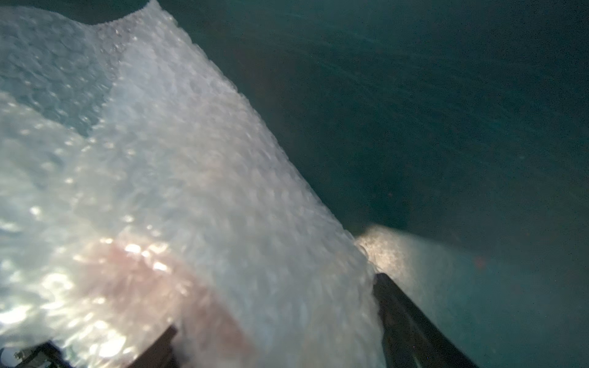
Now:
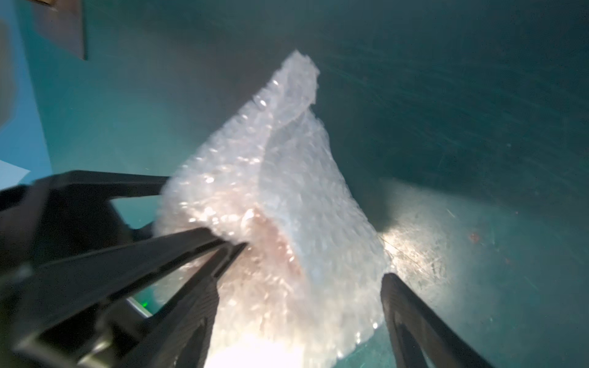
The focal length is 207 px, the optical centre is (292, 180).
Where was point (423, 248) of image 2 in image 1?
[422, 275]
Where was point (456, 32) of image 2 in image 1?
[467, 22]
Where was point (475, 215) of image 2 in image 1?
[482, 237]
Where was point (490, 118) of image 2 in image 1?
[503, 127]
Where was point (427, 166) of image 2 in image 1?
[429, 180]
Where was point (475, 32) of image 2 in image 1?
[490, 23]
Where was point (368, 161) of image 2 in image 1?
[360, 174]
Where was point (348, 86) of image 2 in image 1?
[336, 81]
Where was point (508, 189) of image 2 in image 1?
[519, 209]
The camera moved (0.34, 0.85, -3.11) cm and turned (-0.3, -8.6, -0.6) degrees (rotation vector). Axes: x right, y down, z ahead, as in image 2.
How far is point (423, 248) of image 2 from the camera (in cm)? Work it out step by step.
Same point in image 1: (422, 275)
Lens distortion: small
Without the rotation = (422, 275) rotated by (0.3, 8.6, 0.6) degrees = (469, 286)
Parallax in x = 469 - 423 = 46 px
Pixels from centre = 469 - 292 = 177 px
Depth = (focal length × move right - pixels from centre × move ahead) / parallax = (207 × 0.34 - 177 × (-3.11)) / 46 = (70.38 - (-550.47)) / 46 = 620.85 / 46 = 13.5 cm
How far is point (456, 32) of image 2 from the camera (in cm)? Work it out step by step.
Same point in image 1: (467, 22)
Lens distortion: small, but non-square pixels can throw off triangulation
Estimated depth ≈ 10.7 cm
